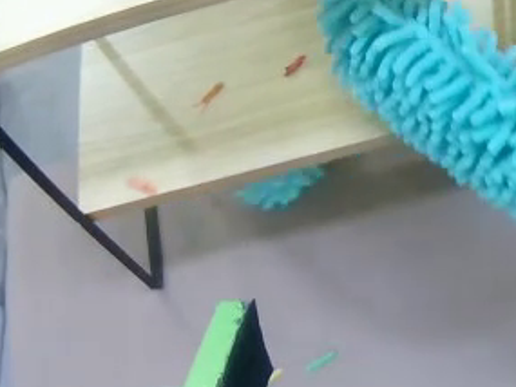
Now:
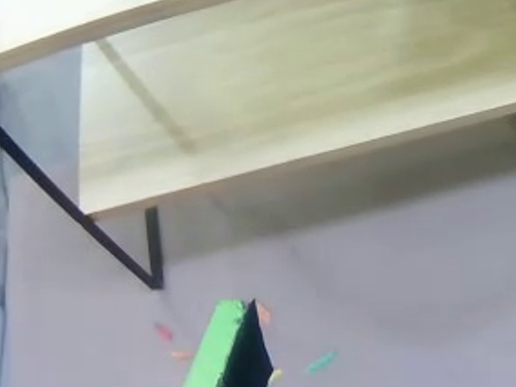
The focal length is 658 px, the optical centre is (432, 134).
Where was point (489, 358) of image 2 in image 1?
[490, 358]
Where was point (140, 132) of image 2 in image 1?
[140, 132]
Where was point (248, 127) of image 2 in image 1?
[248, 126]
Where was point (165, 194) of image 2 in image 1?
[164, 193]
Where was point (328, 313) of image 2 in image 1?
[328, 313]
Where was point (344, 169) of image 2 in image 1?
[345, 168]
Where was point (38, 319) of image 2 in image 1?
[38, 318]
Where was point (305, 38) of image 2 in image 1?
[305, 38]
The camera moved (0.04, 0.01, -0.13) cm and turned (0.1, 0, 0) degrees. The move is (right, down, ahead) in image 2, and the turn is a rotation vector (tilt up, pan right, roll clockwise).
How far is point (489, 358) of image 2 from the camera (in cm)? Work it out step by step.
Same point in image 1: (490, 358)
Lens distortion: too large to triangulate
Depth ≈ 54.6 cm
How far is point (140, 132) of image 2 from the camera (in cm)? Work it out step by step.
Same point in image 1: (140, 132)
Lens distortion: too large to triangulate
Depth ≈ 48.3 cm
